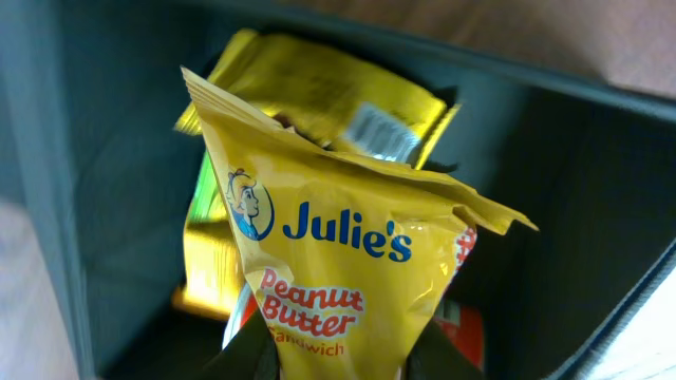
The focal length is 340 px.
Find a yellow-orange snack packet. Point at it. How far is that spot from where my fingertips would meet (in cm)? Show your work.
Where the fingertips would meet: at (334, 314), depth ≈ 9.5 cm
Yellow-orange snack packet: at (349, 221), depth ≈ 6.3 cm
Ahead = object depth - fingertip depth = 6.3 - 9.5 = -3.2 cm
Right of the fingertips ≈ 0.3 cm
Down from the fingertips ≈ -2.9 cm
Straight-line distance = √(ahead² + right² + down²) = √((-3.2)² + 0.3² + (-2.9)²) = 4.3 cm
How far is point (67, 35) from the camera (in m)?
0.110
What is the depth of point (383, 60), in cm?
15.0
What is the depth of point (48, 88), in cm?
11.4
